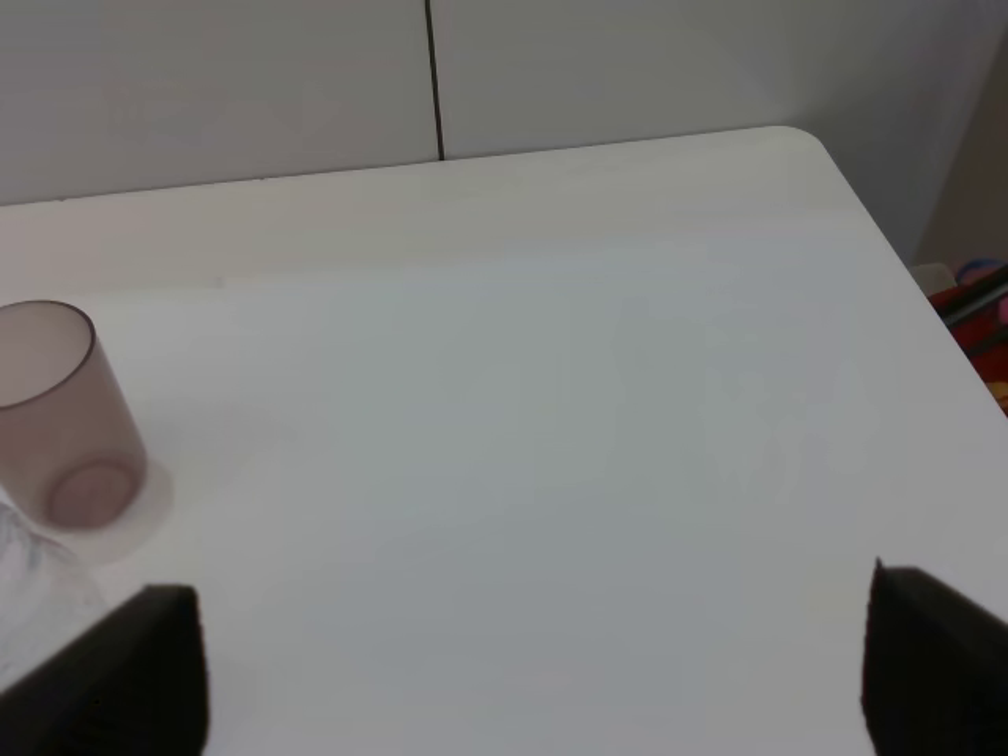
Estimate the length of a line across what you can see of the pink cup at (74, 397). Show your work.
Actual span ≈ 10.8 cm
Edges: (74, 307), (74, 533)
Span in pixels = 533 - 307 = 226 px
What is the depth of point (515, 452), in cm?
48.1
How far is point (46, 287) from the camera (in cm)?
59.2
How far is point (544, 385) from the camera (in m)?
0.513
